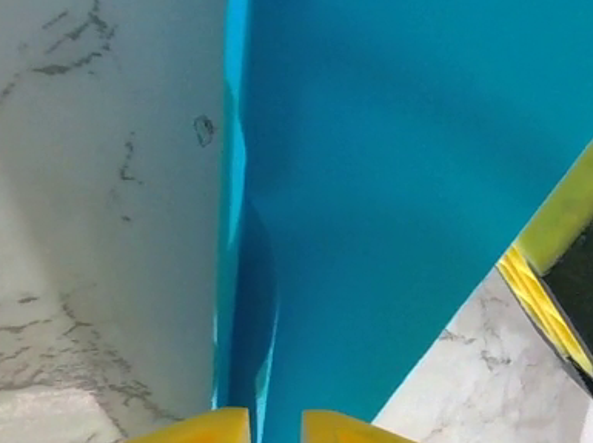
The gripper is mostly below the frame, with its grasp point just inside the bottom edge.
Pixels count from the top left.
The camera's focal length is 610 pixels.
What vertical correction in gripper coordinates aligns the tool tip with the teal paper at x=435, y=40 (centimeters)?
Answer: 5.4 centimeters up.
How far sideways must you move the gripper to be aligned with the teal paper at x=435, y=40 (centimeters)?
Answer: 2.6 centimeters to the right.
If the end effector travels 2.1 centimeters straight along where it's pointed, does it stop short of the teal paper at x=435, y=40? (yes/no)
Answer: Yes.
